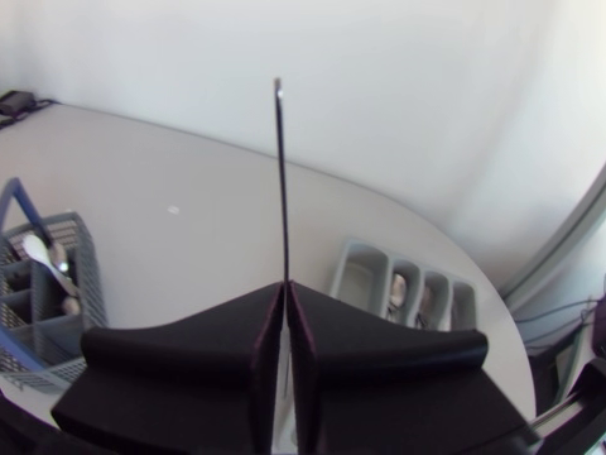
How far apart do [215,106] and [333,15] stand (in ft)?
1.194

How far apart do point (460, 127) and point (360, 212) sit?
12.22 inches

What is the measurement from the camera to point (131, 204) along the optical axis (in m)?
0.499

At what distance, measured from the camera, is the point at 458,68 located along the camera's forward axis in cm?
46.5

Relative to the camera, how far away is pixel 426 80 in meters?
0.504

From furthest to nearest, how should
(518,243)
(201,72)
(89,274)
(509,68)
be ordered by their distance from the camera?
(518,243), (201,72), (509,68), (89,274)

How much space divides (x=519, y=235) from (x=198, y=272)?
879mm

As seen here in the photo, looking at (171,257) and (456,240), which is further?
(456,240)

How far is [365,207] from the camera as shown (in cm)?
65.2

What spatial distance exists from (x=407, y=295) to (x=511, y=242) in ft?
1.746

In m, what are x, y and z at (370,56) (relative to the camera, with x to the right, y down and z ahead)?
(0.142, -0.346, 0.500)

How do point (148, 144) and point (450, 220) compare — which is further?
point (450, 220)

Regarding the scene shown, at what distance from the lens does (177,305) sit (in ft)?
1.296

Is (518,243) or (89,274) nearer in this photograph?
(89,274)

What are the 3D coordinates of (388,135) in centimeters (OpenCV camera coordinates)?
(19.8, -20.8, 61.6)

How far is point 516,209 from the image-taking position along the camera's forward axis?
25.49 inches

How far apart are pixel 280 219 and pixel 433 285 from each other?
1.062ft

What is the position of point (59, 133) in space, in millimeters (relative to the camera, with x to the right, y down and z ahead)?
(-718, -270, 588)

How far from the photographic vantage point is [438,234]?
0.651 m

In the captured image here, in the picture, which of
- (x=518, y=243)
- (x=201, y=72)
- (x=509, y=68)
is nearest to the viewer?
(x=509, y=68)

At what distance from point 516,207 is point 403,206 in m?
0.356

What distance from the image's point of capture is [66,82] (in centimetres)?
64.3

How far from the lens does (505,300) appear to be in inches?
22.12
